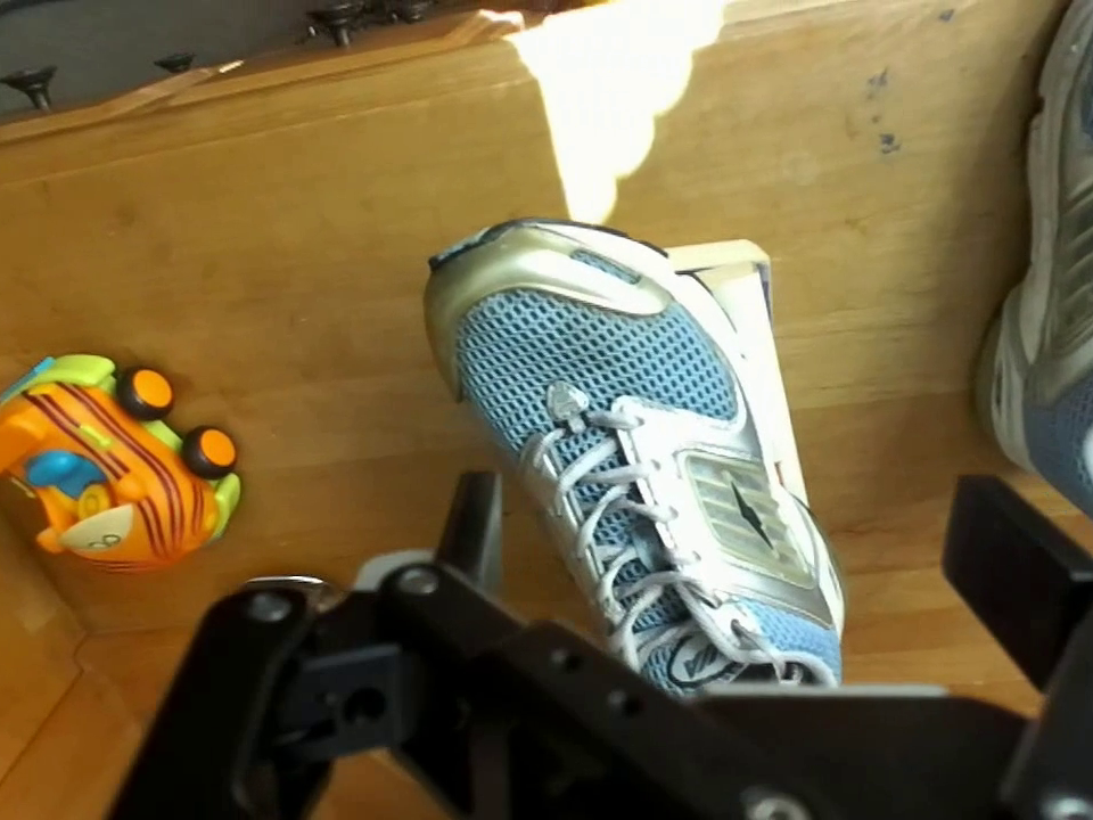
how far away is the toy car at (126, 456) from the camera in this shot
The depth is 41.0 cm.
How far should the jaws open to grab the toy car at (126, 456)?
I'd say 11.7 cm.
